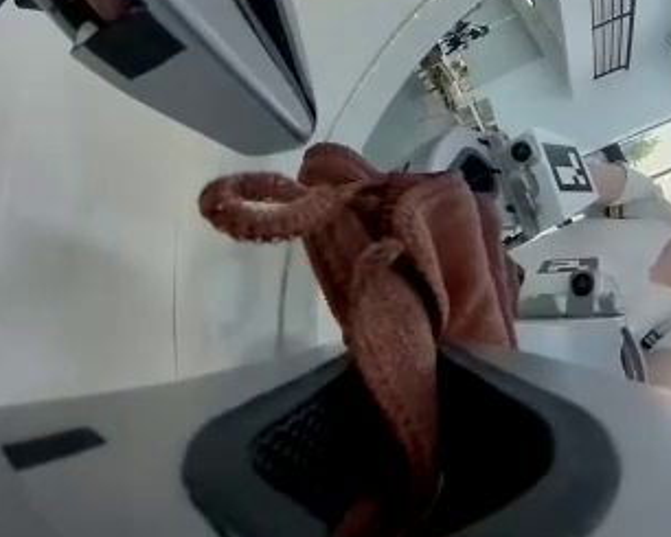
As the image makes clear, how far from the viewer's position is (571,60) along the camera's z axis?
3.58 metres

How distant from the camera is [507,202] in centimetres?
25.2

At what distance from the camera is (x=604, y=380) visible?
0.204 ft

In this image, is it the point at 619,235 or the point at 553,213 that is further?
the point at 619,235

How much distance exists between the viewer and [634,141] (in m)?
3.98

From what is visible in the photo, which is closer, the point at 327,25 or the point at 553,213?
the point at 327,25

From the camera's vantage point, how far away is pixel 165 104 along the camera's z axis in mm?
76

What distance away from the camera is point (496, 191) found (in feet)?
0.82

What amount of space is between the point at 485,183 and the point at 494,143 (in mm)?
36

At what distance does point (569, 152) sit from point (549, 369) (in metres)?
0.26

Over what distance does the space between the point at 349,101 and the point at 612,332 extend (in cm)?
23.6

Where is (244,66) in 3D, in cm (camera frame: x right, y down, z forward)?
(-2.4, -4.6, 7.0)

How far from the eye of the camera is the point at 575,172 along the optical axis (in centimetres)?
23.3

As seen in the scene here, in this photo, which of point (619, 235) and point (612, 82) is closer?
point (619, 235)

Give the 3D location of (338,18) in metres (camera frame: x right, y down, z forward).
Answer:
(-0.004, -0.136, 0.151)

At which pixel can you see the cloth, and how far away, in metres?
[397,259], 0.095 metres

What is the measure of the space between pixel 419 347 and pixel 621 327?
0.20 metres

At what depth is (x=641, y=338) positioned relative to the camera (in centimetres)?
44.8
